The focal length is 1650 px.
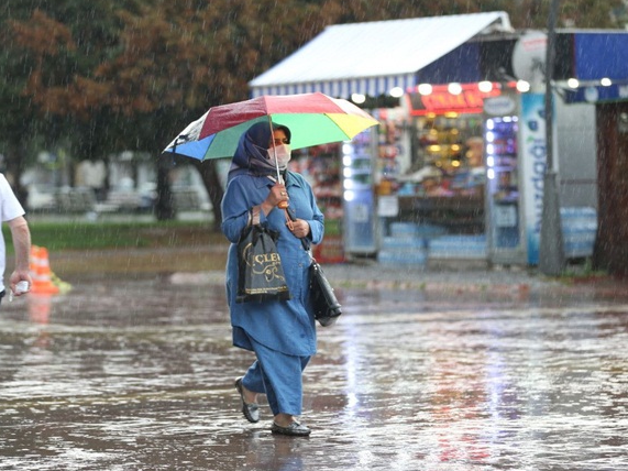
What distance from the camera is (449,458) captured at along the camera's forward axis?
809cm

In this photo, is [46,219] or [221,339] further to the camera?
[46,219]

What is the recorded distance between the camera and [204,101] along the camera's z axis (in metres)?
36.8

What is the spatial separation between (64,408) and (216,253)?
71.9ft

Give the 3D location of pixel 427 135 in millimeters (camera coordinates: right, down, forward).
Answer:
(1771, -1557, 25754)

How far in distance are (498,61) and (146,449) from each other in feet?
53.5

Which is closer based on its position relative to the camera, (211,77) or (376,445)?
(376,445)

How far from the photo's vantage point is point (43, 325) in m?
17.2

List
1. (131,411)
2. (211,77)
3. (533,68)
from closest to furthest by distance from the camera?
1. (131,411)
2. (533,68)
3. (211,77)

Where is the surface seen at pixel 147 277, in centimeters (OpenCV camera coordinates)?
(-262, 67, 2596)

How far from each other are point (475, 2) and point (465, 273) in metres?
17.6

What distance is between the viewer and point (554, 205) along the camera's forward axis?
2305 cm

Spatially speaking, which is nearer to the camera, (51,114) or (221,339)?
(221,339)

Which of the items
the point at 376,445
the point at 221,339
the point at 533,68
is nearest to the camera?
the point at 376,445

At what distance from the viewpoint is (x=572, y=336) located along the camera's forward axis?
48.5 feet

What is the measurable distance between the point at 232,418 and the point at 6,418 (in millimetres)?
1380

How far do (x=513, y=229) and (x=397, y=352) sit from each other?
36.6ft

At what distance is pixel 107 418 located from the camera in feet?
32.3

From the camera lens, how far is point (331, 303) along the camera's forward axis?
8892 mm

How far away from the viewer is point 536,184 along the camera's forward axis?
79.4ft

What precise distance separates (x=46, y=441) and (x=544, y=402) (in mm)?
3166

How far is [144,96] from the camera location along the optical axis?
36057mm

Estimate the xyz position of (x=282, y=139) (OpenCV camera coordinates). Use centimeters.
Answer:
(-18, -54, 915)
